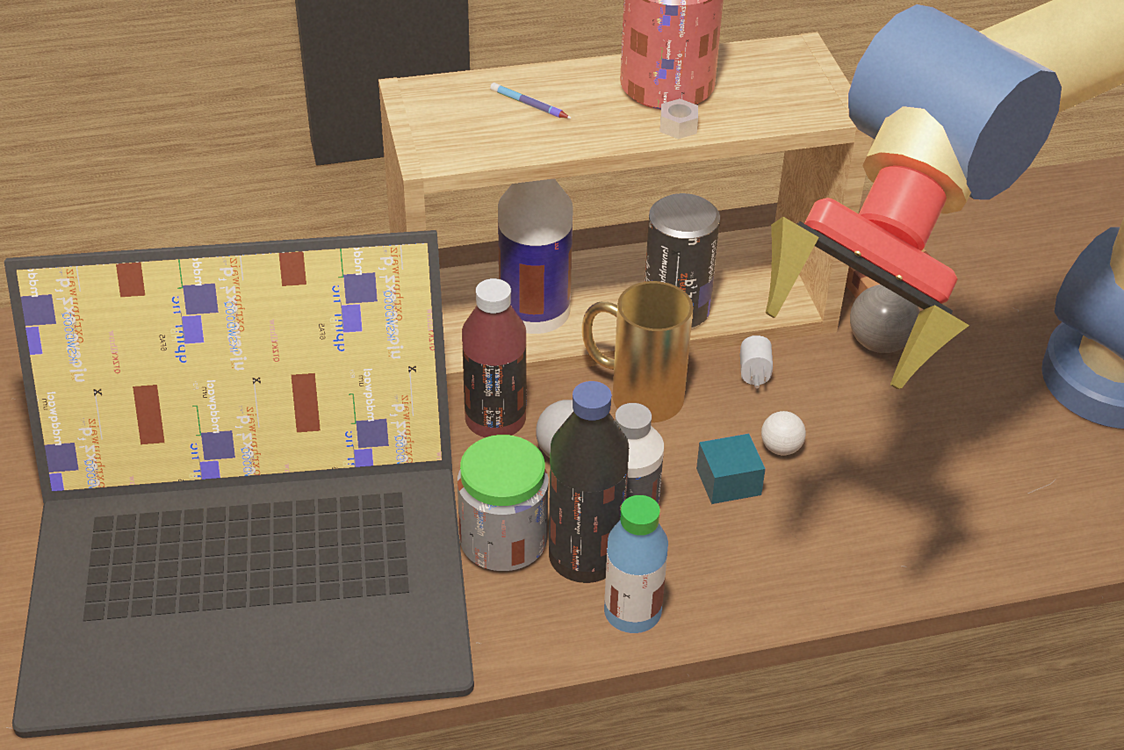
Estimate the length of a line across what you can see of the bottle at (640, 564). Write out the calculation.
Actual size ≈ 4.6 cm
Endpoints: (607, 562), (665, 566)
Size in pixels = √((665 - 607)² + (566 - 562)²) = 58 px
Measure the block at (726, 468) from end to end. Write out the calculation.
Actual size ≈ 5.6 cm
Endpoints: (699, 474), (762, 462)
Size in pixels = √((762 - 699)² + (474 - 462)²) = 64 px
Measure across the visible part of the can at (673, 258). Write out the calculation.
Actual size ≈ 6.5 cm
Endpoints: (646, 256), (715, 263)
Size in pixels = √((715 - 646)² + (263 - 256)²) = 69 px
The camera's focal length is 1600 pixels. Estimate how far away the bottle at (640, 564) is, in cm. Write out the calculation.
Distance = focal length · actual size / size in pixels = 1600 · 4.6 / 58 = 126.9 cm
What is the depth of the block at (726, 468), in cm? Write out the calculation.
Distance = focal length · actual size / size in pixels = 1600 · 5.6 / 64 = 140.0 cm
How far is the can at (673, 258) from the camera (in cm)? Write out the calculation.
Distance = focal length · actual size / size in pixels = 1600 · 6.5 / 69 = 150.7 cm
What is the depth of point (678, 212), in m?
1.49
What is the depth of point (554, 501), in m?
1.30
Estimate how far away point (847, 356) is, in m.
1.55
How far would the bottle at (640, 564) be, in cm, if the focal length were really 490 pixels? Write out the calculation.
Distance = focal length · actual size / size in pixels = 490 · 4.6 / 58 = 38.9 cm
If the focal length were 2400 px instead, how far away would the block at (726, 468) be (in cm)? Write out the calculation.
Distance = focal length · actual size / size in pixels = 2400 · 5.6 / 64 = 210.0 cm
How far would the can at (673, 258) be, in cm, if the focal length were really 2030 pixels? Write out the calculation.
Distance = focal length · actual size / size in pixels = 2030 · 6.5 / 69 = 191.2 cm
